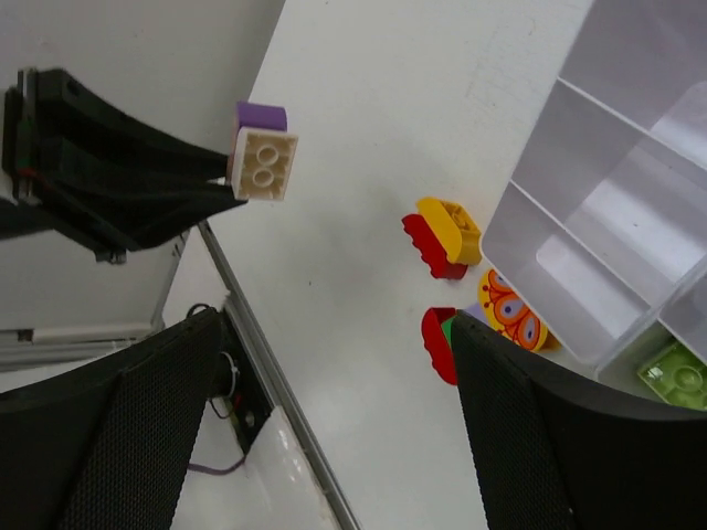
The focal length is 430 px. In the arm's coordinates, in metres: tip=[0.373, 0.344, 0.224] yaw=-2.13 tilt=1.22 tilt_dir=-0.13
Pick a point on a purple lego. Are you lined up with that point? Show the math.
Purple lego: pixel (261, 116)
Going straight down, the gripper lands at: (577, 326)
Error right in the picture ≈ -0.111 m
Error up in the picture ≈ 0.127 m
Picture right, in the arm's axes = (cos(yaw), sin(yaw)) = (cos(-2.13), sin(-2.13)) = (-0.531, -0.848)
Picture up, in the arm's axes = (-sin(yaw), cos(yaw)) = (0.848, -0.531)
Move = error right × picture right + error up × picture up = -0.111 × (-0.531, -0.848) + 0.127 × (0.848, -0.531) = (0.167, 0.027) m
Goal = tip + move = (0.373, 0.344) + (0.167, 0.027) = (0.540, 0.371) m
Distance to move = √(0.167² + 0.027²) = 0.169 m
Lined up (within 0.02 m)? 0.169 ≥ 0.02, so no
